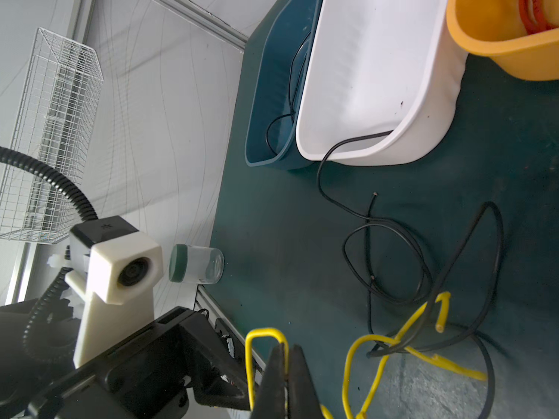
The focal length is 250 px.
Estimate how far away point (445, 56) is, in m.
0.18
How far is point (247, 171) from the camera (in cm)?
59.1
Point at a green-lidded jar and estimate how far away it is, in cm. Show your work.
Position in the image: (195, 265)
Endpoints: (194, 283), (197, 246)
Size in pixels = sqrt((197 - 194)^2 + (283 - 246)^2) = 37 px
Real size: about 8.3 cm
Distance from the camera = focal length * real size / size in pixels = 250 * 8.3 / 37 = 56.1 cm
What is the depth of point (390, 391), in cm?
22.3
